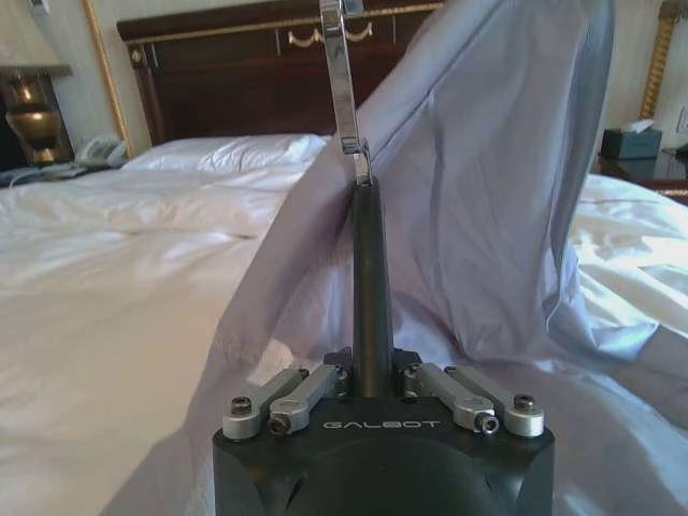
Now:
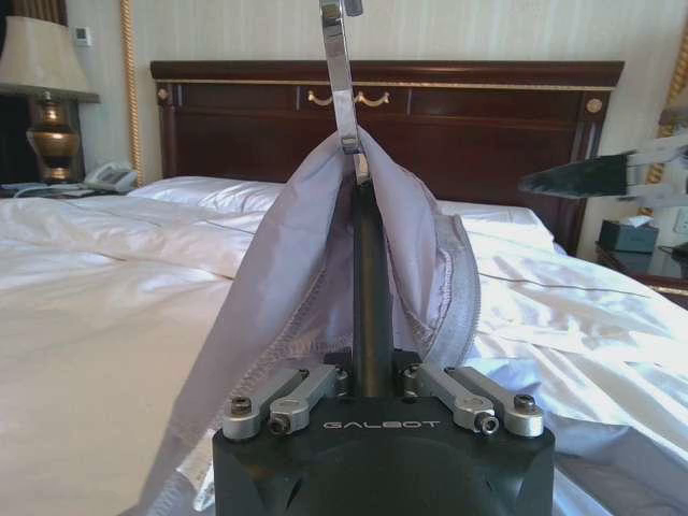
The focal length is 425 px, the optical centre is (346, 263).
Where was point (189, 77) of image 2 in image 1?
[161, 34]
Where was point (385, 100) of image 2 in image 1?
[369, 32]
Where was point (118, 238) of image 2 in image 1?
[128, 212]
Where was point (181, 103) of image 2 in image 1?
[157, 64]
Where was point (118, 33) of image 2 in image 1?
out of view
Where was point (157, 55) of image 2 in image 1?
[122, 14]
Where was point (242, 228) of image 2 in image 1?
[247, 186]
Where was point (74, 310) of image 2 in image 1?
[106, 287]
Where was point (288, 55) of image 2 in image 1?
out of view
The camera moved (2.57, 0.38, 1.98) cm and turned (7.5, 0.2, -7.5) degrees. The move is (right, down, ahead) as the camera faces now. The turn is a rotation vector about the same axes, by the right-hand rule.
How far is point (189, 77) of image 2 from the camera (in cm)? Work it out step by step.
In image 1: (161, 34)
Lens distortion: small
Without the rotation = (161, 34) rotated by (-7.5, -0.2, 7.5) degrees = (197, 81)
Shift in x = 197 - 189 = 8 px, too small to triangulate
Estimated depth ≈ 194.4 cm
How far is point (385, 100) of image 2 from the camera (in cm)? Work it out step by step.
In image 1: (369, 32)
Lens distortion: small
Without the rotation = (369, 32) rotated by (-7.5, -0.2, 7.5) degrees = (391, 104)
Shift in x = 391 - 385 = 6 px, too small to triangulate
Estimated depth ≈ 170.8 cm
